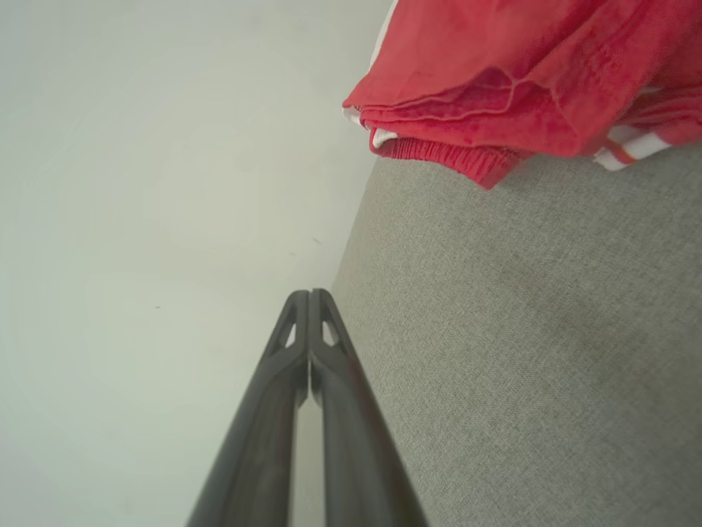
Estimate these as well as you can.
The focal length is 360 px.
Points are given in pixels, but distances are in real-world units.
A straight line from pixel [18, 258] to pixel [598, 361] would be 24 inches long.
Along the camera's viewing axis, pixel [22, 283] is 17 inches out.
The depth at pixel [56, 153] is 16 inches.
